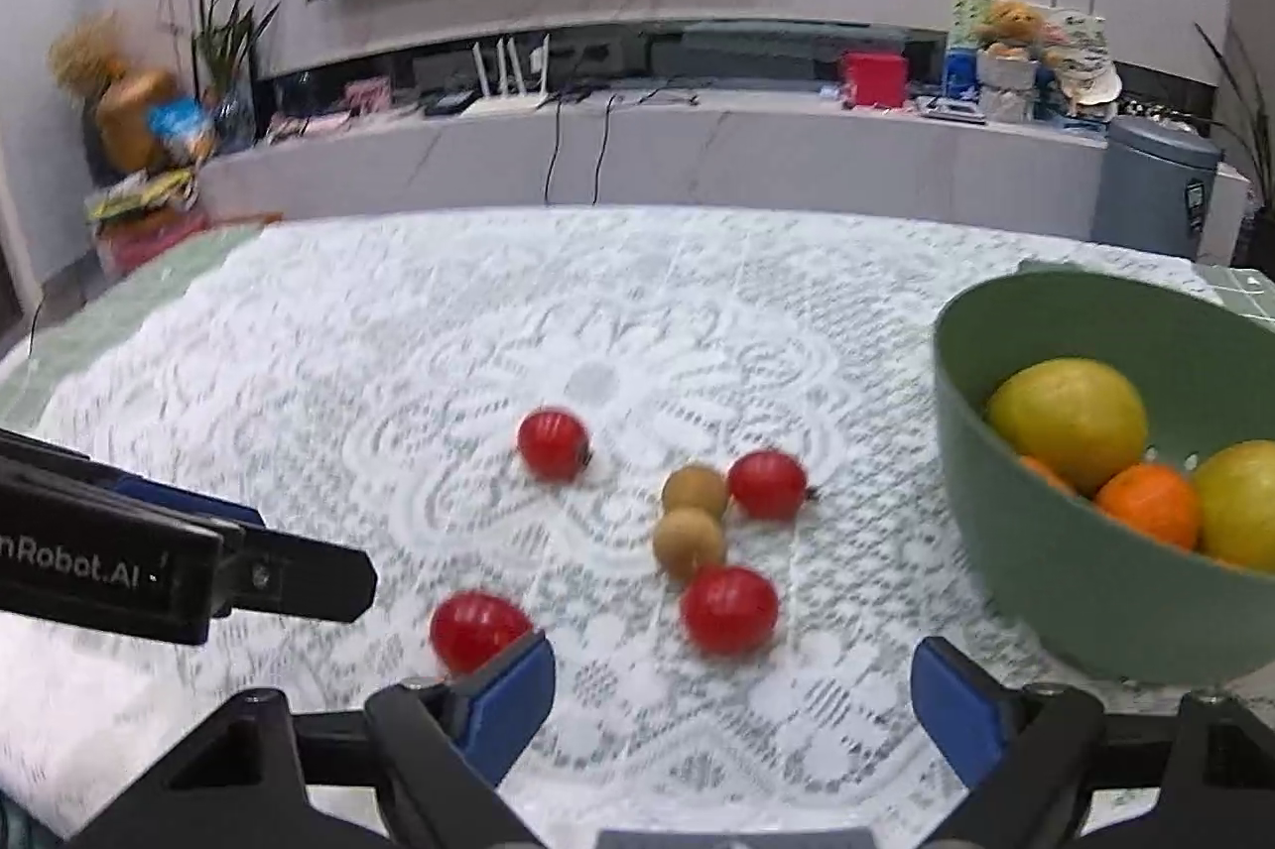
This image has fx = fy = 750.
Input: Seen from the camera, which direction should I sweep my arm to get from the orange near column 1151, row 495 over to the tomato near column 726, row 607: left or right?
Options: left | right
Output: left
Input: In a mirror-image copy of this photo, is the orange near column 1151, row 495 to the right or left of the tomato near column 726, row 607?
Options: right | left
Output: left
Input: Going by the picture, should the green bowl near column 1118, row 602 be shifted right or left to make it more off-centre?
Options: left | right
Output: right
